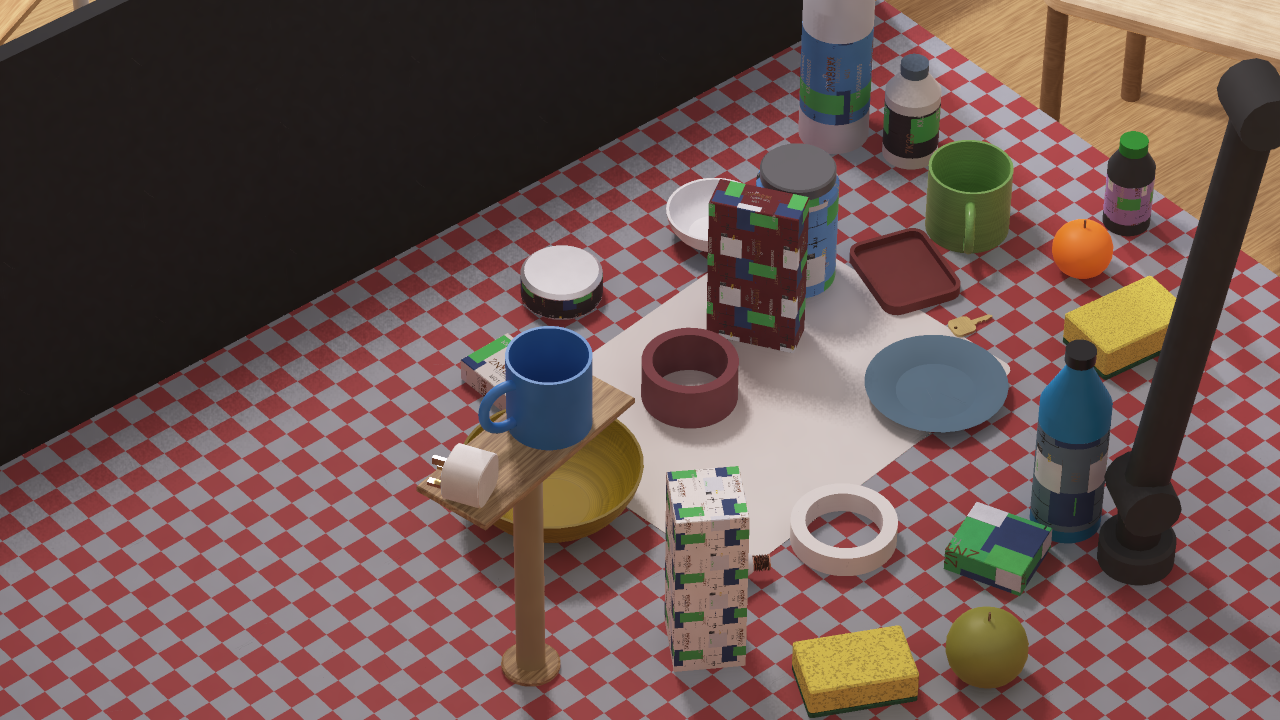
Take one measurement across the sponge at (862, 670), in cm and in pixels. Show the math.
True size ≈ 11.2 cm
Edges: (796, 681), (913, 662)
Size in the image = √((913 − 796)² + (681 − 662)²) = 119 px
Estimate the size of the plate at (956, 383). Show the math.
True size ≈ 14.3 cm
Edges: (865, 383), (1007, 383)
Size in the image = 1007 − 865 = 142 px
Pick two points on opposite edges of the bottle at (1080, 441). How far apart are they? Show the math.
True size ≈ 7.0 cm
Edges: (1036, 437), (1108, 444)
Size in the image = √((1108 − 1036)² + (444 − 437)²) = 72 px
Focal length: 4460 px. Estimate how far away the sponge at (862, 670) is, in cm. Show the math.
Distance from the camera = focal length × true size / size in the image = 4460 × 11.2 / 119 = 419.8 cm
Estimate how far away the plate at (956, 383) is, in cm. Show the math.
Distance from the camera = focal length × true size / size in the image = 4460 × 14.3 / 142 = 449.1 cm
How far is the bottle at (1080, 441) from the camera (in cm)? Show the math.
Distance from the camera = focal length × true size / size in the image = 4460 × 7.0 / 72 = 433.6 cm
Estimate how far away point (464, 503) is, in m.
3.954
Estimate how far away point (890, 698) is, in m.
4.181
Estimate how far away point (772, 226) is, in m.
4.445
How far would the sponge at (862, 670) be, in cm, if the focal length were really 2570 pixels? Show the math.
Distance from the camera = focal length × true size / size in the image = 2570 × 11.2 / 119 = 241.9 cm
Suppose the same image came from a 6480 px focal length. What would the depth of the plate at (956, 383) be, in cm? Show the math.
Distance from the camera = focal length × true size / size in the image = 6480 × 14.3 / 142 = 652.6 cm
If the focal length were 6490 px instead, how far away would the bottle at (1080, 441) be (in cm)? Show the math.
Distance from the camera = focal length × true size / size in the image = 6490 × 7.0 / 72 = 631.0 cm
